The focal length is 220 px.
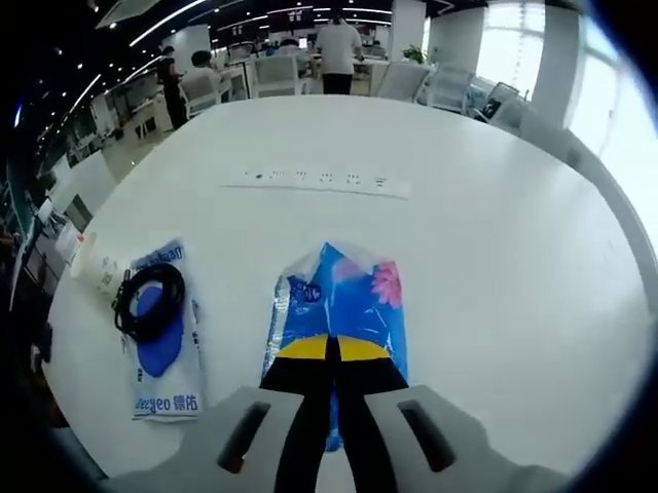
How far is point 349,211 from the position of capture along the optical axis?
0.288m

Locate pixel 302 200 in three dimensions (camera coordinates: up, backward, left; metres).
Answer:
(0.059, -0.302, 0.042)

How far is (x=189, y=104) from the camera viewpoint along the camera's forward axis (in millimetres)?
1788

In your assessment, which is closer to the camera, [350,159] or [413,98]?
[350,159]

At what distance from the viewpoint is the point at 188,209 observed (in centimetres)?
29.9

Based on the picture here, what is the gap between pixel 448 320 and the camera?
191 mm

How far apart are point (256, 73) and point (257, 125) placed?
187.4cm

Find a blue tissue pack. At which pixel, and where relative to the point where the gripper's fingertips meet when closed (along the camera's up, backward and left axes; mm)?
[339, 309], offset (16, 6, 7)

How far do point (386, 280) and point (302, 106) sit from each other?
657mm

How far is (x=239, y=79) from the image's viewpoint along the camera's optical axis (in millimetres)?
2480

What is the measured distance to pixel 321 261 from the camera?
0.475 feet

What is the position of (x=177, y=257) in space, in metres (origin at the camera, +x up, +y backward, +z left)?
(-0.019, -0.225, 0.197)

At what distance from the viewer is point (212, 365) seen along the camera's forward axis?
16.3cm

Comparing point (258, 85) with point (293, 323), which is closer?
point (293, 323)

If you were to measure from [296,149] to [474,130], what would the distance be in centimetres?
59.9

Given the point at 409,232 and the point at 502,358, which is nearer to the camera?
the point at 502,358

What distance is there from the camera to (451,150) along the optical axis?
0.421m

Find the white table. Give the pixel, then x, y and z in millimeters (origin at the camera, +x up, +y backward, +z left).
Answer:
(494, 266), at (-32, -229, -214)

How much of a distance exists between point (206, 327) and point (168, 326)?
0.155 feet
